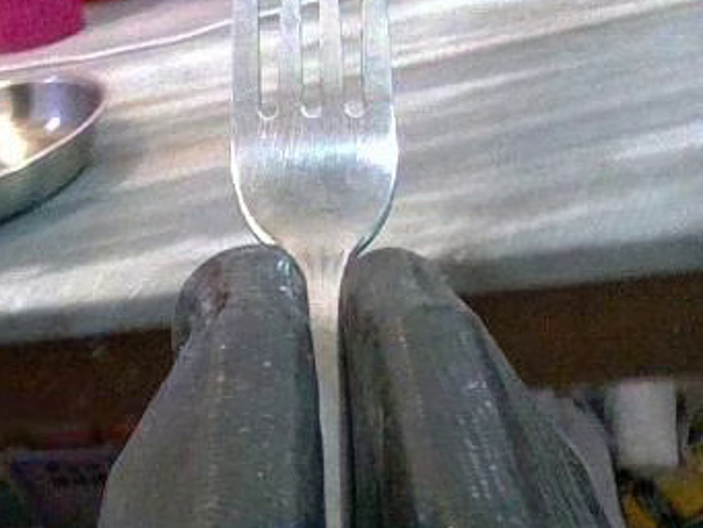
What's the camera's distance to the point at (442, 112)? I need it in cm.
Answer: 39.4 cm
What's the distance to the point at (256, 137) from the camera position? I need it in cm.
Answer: 12.4 cm
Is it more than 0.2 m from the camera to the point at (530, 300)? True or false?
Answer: true
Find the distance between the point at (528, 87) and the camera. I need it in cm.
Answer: 40.4 cm
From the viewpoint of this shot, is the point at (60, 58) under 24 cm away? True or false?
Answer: false
